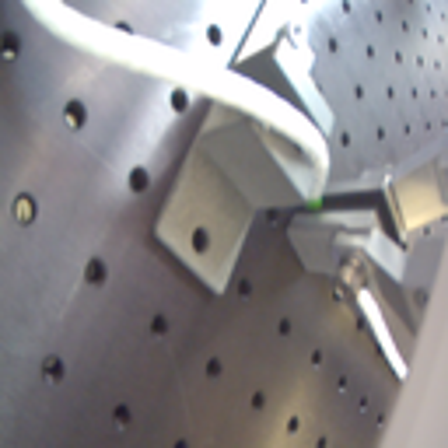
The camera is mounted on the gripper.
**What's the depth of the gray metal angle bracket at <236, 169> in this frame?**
11.7 centimeters

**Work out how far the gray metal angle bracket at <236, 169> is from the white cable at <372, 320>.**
10.5 centimeters

